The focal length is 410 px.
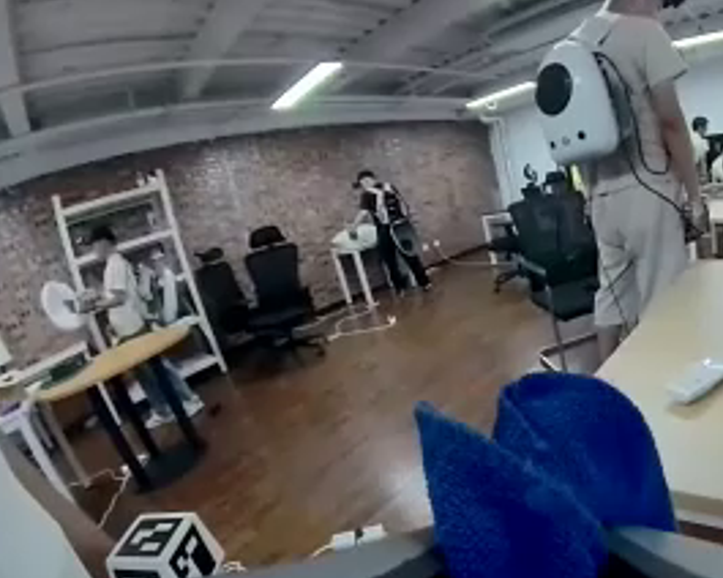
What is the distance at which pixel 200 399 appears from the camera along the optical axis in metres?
3.508

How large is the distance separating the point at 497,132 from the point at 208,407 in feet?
14.950

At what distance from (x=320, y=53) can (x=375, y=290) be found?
107.48 inches

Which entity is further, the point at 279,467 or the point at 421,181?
the point at 421,181

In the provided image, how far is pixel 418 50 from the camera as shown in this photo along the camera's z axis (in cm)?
431.3

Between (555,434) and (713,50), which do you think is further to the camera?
(713,50)

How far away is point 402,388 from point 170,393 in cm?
132.8

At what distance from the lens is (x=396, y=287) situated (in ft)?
16.626

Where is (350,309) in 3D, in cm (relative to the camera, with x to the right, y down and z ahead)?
(-12.8, 23.2, 495.6)

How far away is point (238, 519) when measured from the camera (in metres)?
1.736

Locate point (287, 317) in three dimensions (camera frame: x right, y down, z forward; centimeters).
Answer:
(-61.1, 23.2, 364.5)

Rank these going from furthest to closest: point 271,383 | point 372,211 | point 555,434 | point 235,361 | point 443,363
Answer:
point 372,211, point 235,361, point 271,383, point 443,363, point 555,434

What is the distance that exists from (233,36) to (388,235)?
8.796ft

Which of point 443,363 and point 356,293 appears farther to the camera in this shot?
point 356,293

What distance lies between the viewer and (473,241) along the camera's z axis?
5904 millimetres

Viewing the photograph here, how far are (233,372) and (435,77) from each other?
13.467 feet

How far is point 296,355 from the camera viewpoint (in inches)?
151.49

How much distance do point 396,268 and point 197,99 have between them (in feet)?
9.194

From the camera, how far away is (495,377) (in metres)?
2.176

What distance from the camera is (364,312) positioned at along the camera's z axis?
4630 mm

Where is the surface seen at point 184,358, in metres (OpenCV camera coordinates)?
(-1.689, 0.615, 4.101)

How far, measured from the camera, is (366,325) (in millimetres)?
4085

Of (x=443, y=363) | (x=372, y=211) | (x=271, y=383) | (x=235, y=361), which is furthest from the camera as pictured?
(x=372, y=211)
